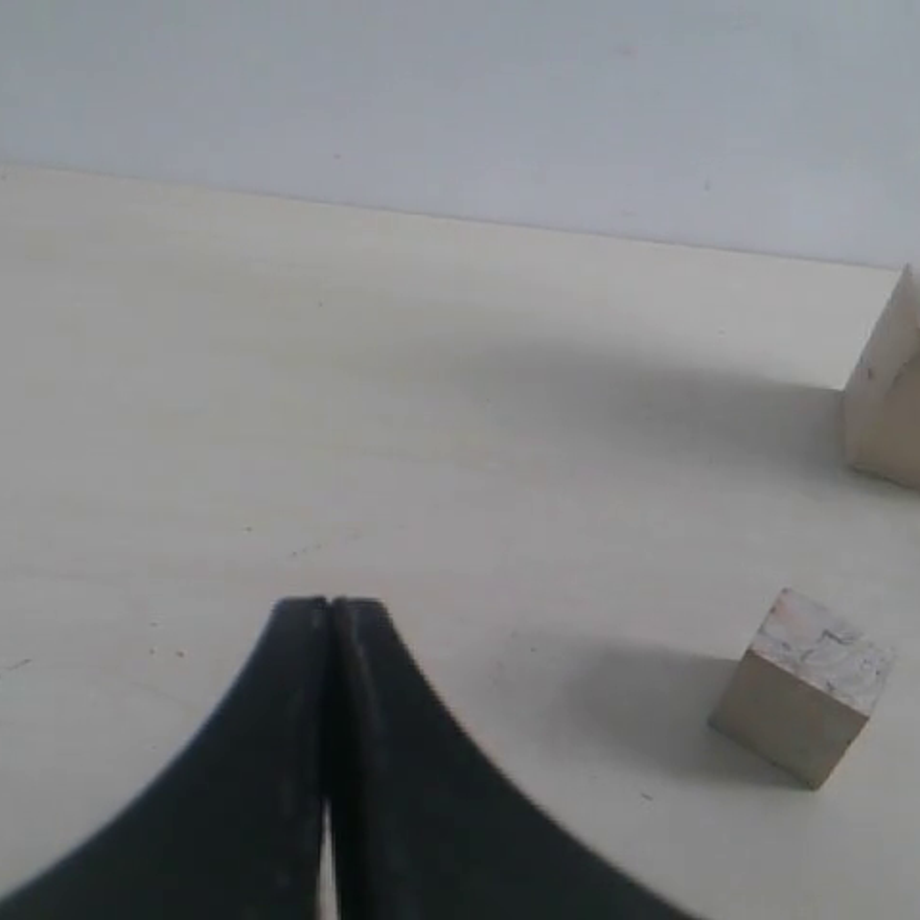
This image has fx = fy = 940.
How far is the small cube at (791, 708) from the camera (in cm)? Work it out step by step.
Actual span: about 5.2 cm
Edges: (762, 755), (845, 622)
Span in the image = sqrt((845 - 762)^2 + (755 - 622)^2) = 157 px
Depth = focal length * actual span / span in the image = 940 * 5.2 / 157 = 31.1 cm
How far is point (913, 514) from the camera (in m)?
0.44
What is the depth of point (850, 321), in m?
0.59
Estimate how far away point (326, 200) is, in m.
0.66
